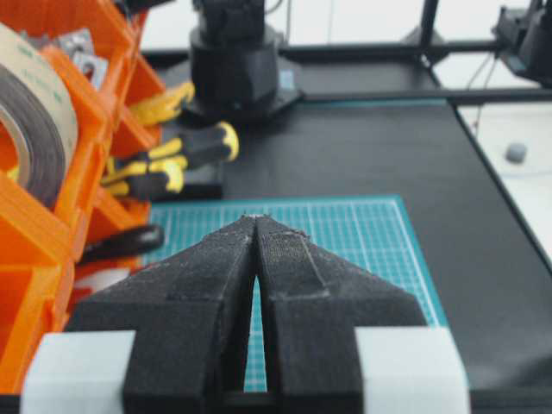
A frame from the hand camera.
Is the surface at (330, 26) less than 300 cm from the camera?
yes
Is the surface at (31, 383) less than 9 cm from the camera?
yes
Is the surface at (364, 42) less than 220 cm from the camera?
yes
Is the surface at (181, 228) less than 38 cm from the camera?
no
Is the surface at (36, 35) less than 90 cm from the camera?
yes
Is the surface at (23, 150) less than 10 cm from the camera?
no
